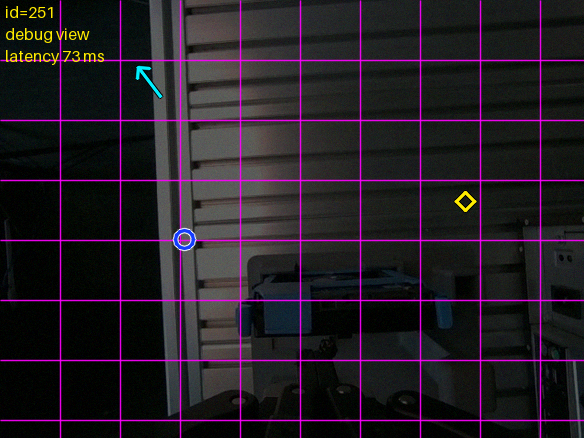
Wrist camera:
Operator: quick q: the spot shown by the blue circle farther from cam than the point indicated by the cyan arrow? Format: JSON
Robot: {"result": false}
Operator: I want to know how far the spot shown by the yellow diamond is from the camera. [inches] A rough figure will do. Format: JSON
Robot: {"result_in": 14}
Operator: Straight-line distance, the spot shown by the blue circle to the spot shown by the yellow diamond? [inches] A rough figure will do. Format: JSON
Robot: {"result_in": 11}
